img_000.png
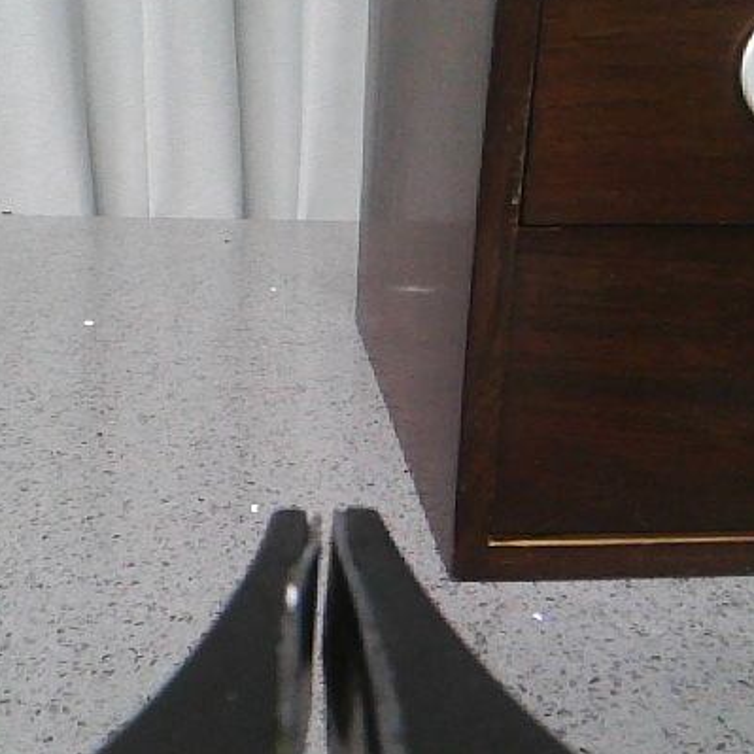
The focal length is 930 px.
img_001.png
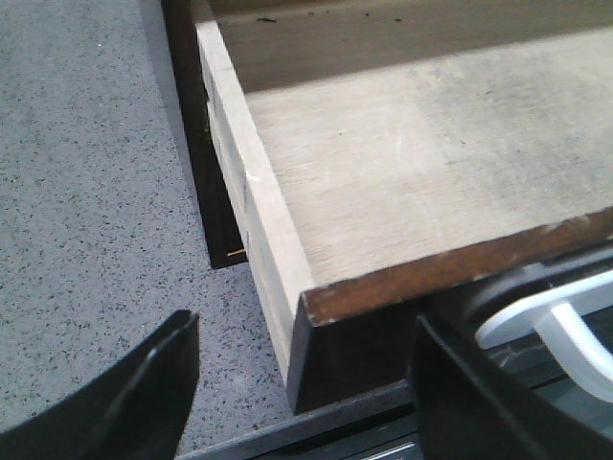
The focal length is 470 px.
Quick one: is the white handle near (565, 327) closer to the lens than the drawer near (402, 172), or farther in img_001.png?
Closer

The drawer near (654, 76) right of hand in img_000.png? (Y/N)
Y

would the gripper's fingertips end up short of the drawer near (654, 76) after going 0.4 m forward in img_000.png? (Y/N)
N

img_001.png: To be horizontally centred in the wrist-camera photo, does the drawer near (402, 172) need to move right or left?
Left

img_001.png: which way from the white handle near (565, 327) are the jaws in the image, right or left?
Left

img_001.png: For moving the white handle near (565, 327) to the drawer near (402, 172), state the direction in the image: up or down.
Up

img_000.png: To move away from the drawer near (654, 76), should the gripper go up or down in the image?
Down

